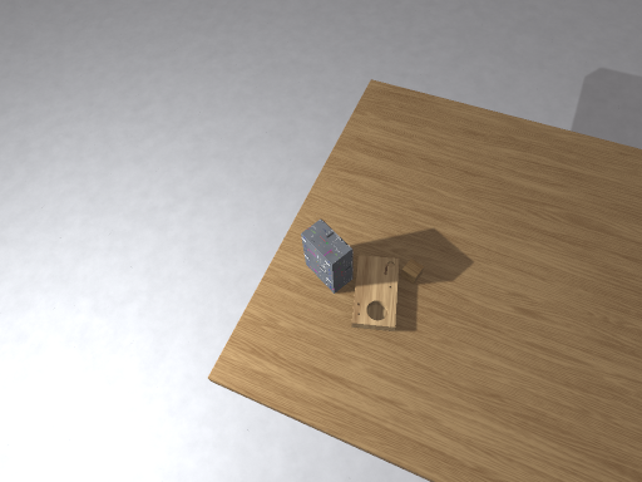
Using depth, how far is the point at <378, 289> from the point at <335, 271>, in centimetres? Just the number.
11
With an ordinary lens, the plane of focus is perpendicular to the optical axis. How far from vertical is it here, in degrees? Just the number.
59
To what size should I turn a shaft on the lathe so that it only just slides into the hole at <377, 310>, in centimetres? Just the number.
4
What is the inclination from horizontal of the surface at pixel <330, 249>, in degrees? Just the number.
0
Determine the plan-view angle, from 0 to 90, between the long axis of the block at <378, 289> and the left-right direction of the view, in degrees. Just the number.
83
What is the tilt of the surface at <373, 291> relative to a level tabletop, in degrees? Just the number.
0
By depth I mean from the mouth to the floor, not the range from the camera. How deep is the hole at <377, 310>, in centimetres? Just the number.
2
